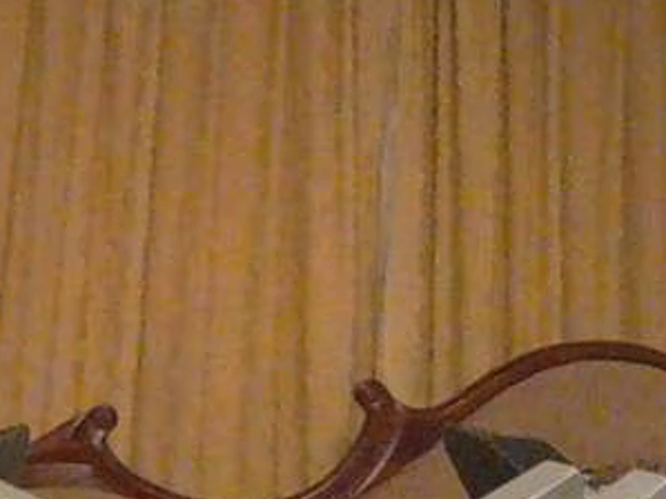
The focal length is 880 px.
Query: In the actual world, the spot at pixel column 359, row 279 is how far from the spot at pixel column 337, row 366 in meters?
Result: 0.24 m
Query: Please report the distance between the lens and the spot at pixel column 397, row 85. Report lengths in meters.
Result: Looks like 2.49 m.
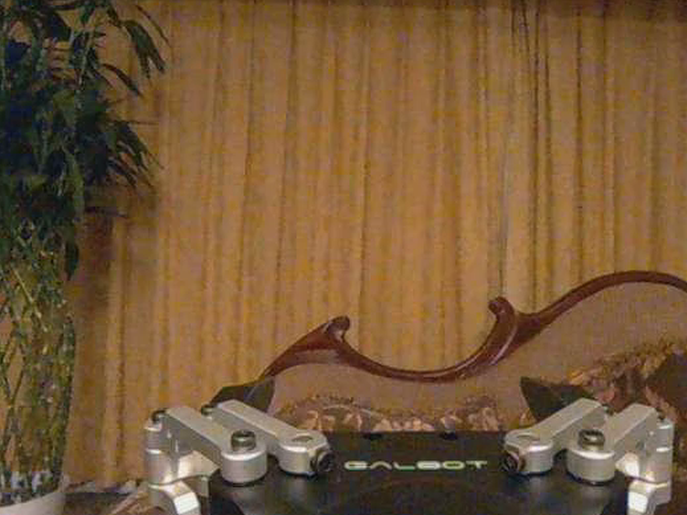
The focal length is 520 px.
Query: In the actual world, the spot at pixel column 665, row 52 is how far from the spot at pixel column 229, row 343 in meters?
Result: 2.42 m
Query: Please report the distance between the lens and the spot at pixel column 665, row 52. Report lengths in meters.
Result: Looks like 2.35 m.
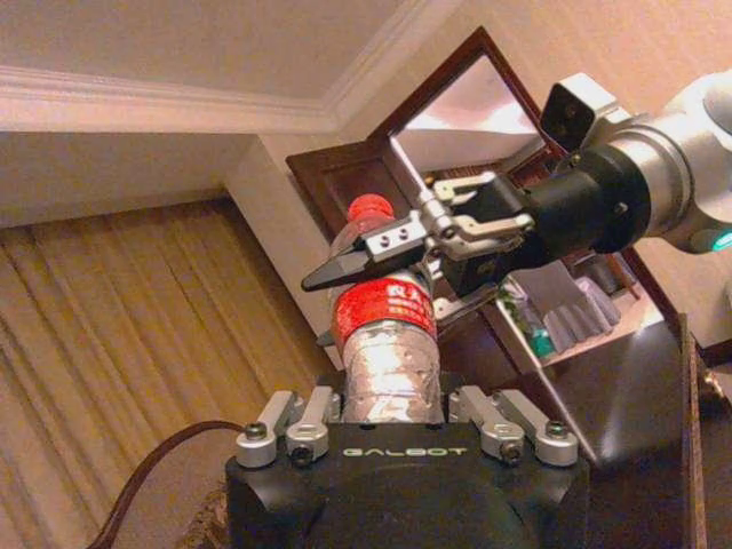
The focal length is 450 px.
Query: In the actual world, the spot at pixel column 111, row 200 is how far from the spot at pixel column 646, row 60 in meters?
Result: 2.60 m
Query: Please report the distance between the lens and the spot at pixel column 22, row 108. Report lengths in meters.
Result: Looks like 1.59 m.
